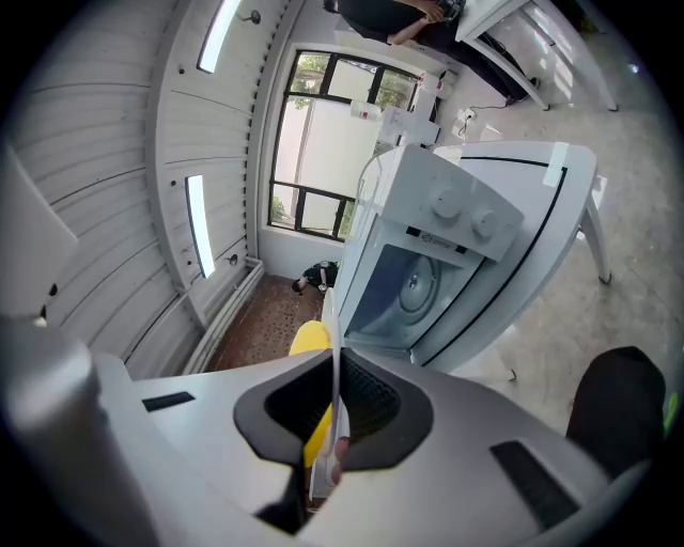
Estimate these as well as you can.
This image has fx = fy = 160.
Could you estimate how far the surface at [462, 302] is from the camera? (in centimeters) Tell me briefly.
The surface at [462, 302] sits 30.3 cm from the camera.

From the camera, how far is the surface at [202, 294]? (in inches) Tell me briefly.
From the lens, the surface at [202, 294] is about 83.6 in away.

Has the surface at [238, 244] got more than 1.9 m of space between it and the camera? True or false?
True.

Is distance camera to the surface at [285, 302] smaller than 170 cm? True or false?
False.

